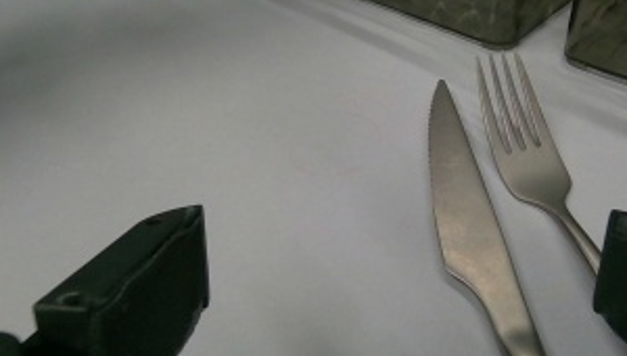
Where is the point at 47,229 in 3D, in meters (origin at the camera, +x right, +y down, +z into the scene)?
(-0.111, 0.022, 0.200)

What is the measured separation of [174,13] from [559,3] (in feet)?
0.79

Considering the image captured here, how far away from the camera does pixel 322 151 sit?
190 millimetres

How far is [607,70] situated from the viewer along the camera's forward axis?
194 mm

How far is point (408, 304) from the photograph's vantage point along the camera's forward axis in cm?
13.9

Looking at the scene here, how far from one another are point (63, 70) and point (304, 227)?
22.1 centimetres

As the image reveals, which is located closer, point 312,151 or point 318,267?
point 318,267

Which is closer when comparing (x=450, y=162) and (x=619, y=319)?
(x=619, y=319)

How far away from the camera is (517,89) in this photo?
19.9cm

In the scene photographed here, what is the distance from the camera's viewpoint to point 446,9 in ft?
0.76

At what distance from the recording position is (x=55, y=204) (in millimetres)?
210

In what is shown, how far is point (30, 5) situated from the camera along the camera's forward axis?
0.39 metres

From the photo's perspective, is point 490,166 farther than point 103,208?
No

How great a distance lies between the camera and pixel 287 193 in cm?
17.8

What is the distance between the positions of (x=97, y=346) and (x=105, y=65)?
267mm

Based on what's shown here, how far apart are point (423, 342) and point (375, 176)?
0.07m

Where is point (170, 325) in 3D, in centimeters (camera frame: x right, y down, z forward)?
(-2.3, 2.4, 7.4)

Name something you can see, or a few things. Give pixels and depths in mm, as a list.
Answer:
- steel knife (467, 214): 156 mm
